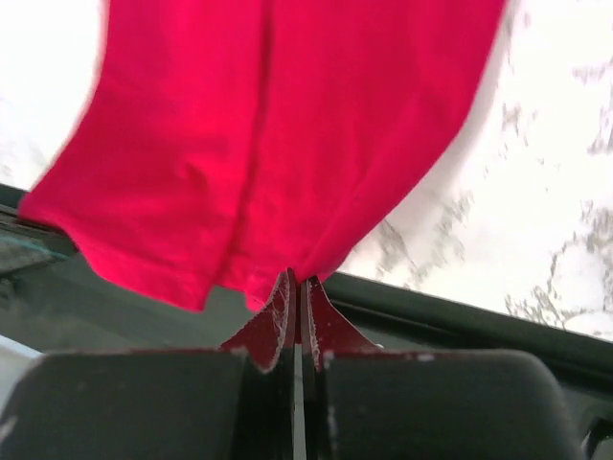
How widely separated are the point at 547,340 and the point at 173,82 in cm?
23.9

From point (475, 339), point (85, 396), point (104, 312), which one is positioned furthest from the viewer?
point (104, 312)

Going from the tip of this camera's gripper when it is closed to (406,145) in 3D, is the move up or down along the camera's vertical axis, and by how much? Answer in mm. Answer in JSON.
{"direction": "up", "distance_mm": 60}

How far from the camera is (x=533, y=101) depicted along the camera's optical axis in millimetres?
160

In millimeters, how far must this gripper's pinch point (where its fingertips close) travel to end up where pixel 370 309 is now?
78

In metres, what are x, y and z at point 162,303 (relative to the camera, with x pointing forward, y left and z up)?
(0.266, 0.101, -0.051)

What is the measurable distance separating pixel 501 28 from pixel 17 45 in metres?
0.310

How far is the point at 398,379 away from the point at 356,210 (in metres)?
0.150

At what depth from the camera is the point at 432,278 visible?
0.193 meters

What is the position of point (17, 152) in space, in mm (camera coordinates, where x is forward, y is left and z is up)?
(291, 225, 61)

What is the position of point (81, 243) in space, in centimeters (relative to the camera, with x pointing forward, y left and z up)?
(19.6, 11.7, -0.7)

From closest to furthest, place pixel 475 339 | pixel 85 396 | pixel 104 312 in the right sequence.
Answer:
pixel 85 396 → pixel 475 339 → pixel 104 312

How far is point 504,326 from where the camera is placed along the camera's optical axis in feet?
0.615

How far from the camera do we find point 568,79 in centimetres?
15.3

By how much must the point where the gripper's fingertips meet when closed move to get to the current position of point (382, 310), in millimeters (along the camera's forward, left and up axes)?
(60, -45, -24)

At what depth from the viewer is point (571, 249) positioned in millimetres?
167

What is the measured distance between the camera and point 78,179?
199 mm

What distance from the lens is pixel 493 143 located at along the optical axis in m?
0.169

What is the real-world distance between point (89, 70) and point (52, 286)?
0.177 m

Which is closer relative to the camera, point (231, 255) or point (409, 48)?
point (409, 48)

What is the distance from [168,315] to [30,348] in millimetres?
172

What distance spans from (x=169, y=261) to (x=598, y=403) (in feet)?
0.744

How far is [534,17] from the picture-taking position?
6.02 inches

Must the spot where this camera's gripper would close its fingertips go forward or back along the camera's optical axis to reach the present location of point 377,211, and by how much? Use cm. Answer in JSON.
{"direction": "forward", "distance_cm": 3.2}

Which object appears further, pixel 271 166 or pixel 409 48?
pixel 271 166

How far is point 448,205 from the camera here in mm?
183

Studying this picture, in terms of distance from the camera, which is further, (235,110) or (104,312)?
(104,312)
